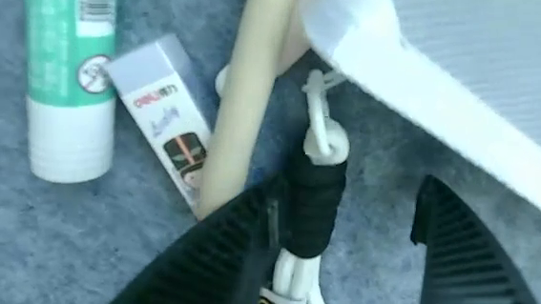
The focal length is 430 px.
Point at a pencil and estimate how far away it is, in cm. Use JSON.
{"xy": [255, 41], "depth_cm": 10.2}
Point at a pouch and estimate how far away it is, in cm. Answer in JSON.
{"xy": [496, 22], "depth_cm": 11.0}
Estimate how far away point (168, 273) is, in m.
0.09
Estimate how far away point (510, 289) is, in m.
0.09
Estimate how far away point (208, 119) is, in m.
0.11
